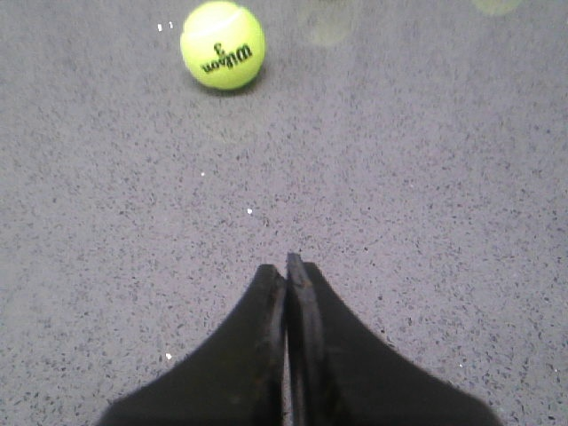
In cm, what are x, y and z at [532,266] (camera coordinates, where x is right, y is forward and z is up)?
(14.8, 26.3, -4.4)

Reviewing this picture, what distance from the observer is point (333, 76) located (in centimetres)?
38.3

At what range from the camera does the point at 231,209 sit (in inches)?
11.49

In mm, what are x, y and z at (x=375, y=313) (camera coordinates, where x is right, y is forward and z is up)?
(51, 245, -67)

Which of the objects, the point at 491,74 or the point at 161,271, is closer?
the point at 161,271

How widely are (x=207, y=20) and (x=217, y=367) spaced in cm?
30.7

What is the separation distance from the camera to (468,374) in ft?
0.737

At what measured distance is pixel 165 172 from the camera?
0.313m

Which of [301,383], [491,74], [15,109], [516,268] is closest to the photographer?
[301,383]

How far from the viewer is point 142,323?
0.796 feet

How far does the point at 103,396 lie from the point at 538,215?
279mm

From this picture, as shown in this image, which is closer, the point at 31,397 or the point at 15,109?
the point at 31,397

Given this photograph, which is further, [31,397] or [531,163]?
[531,163]

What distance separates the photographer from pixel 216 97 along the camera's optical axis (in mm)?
367

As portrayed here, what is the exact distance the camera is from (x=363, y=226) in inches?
11.08

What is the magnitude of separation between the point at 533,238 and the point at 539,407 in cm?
10.3

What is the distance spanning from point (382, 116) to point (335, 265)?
143mm

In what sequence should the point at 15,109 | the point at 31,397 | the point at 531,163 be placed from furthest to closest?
the point at 15,109
the point at 531,163
the point at 31,397

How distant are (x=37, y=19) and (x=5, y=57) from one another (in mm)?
69

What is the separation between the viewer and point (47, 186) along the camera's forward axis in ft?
1.004

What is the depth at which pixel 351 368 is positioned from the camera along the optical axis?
0.228 feet

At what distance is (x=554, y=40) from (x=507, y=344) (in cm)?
32.0

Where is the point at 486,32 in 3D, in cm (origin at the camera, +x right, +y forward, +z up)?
(19.6, 42.5, 15.6)
